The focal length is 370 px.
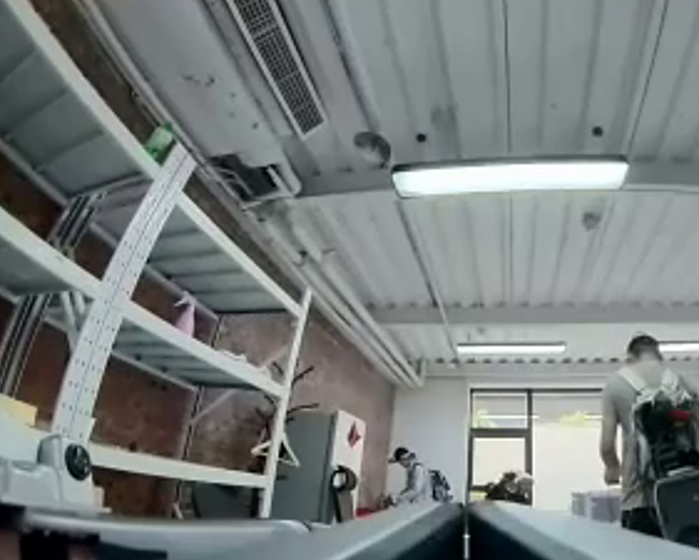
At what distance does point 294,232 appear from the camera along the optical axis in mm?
2593

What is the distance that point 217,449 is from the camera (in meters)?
2.34

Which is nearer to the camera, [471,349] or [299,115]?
[299,115]

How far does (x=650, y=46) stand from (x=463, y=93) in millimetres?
986

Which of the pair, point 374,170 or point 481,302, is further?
point 481,302

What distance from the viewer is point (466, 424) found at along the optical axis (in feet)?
15.60

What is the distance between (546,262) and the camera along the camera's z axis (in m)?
2.94

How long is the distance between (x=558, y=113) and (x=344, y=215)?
5.696 feet

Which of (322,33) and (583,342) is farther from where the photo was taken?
(583,342)

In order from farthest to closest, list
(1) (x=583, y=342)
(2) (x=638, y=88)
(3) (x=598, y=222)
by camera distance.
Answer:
(1) (x=583, y=342), (3) (x=598, y=222), (2) (x=638, y=88)

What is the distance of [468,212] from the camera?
8.729 feet

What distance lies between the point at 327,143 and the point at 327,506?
7.693 feet

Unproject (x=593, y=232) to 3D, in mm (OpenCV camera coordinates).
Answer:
(1837, -409, 2482)

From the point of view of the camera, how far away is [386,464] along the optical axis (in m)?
4.99

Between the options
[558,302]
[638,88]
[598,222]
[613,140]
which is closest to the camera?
[638,88]

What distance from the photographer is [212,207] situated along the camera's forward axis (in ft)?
8.26

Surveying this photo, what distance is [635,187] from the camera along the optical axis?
5.666 feet

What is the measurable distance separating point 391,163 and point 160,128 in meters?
1.45

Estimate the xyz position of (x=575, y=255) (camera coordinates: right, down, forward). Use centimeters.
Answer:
(186.0, -24.5, 275.6)

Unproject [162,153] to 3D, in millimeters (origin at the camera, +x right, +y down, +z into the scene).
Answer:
(-696, -462, 1381)

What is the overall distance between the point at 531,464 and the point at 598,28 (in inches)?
188.95

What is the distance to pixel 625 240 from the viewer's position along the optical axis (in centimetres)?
243.8

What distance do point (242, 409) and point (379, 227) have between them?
1.71 metres
